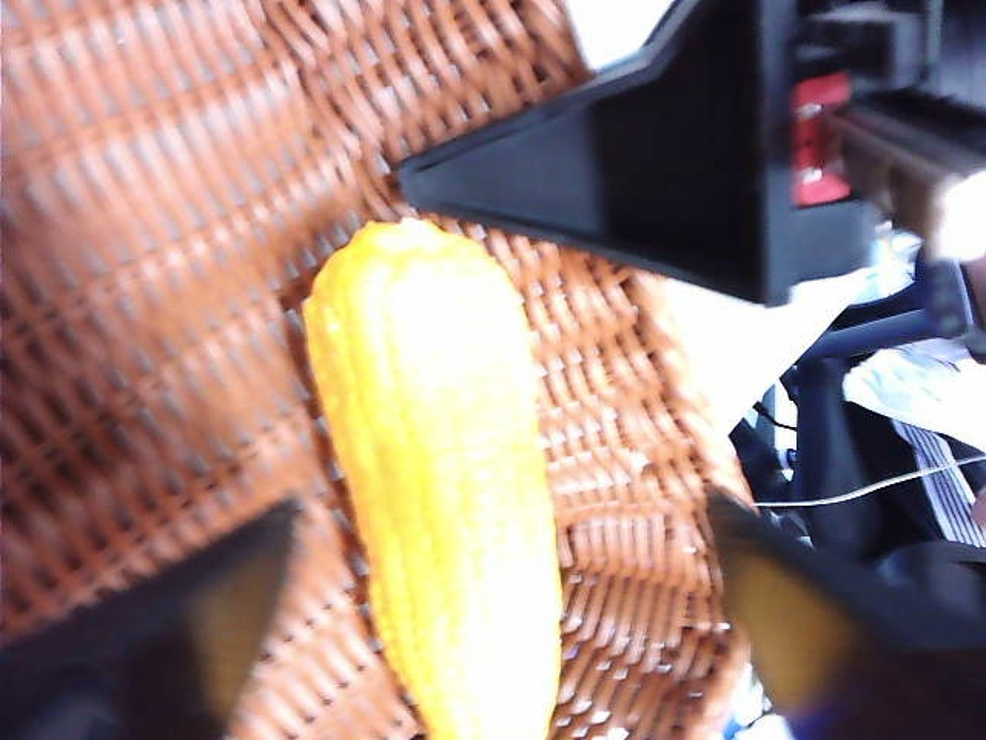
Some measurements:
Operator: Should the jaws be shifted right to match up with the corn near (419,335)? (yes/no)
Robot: No
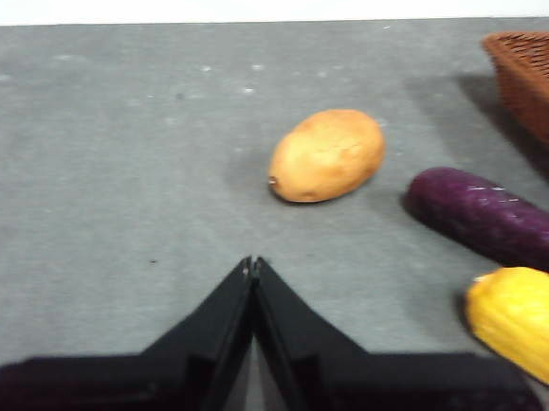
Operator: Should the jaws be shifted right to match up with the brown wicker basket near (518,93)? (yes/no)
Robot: Yes
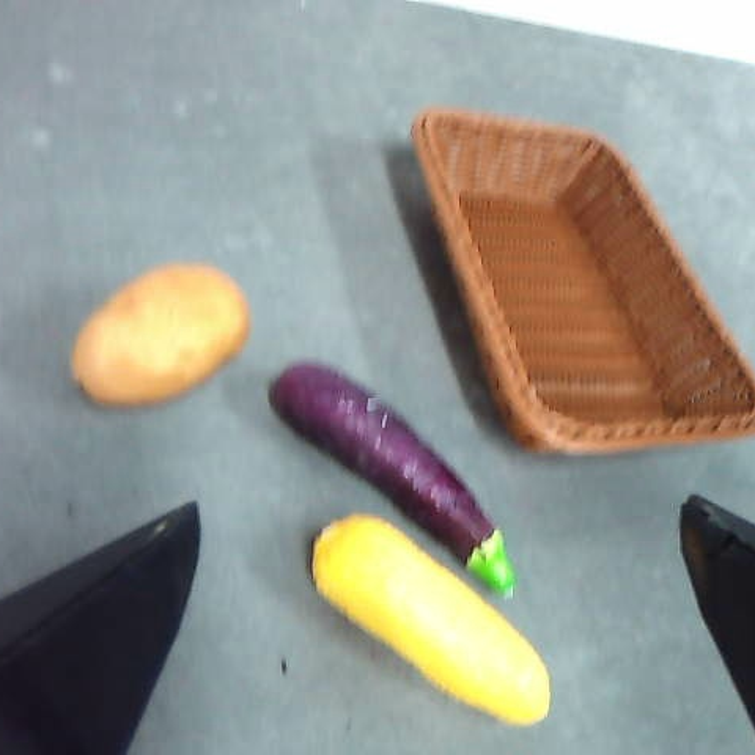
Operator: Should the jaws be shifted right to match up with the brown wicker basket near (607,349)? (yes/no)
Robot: Yes
